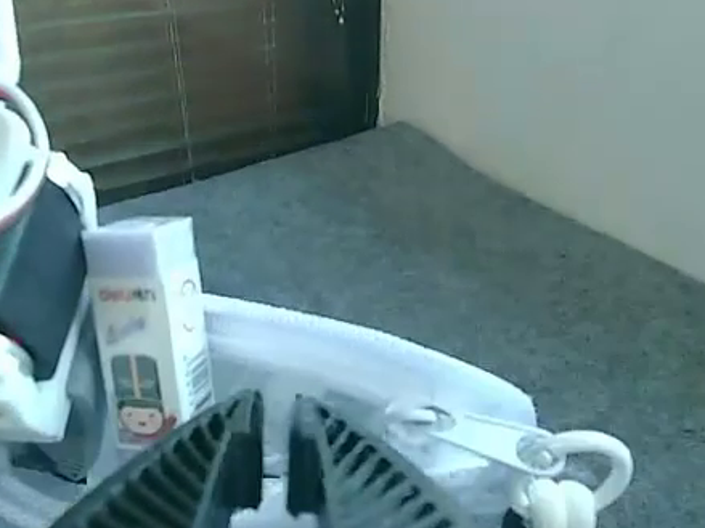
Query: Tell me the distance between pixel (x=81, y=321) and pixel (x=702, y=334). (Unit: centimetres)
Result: 38.8 centimetres
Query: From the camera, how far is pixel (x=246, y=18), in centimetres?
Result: 62.2 centimetres
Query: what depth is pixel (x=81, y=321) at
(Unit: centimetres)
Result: 14.5 centimetres
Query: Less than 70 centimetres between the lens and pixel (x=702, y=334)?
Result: Yes
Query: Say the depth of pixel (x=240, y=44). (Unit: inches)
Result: 24.8 inches
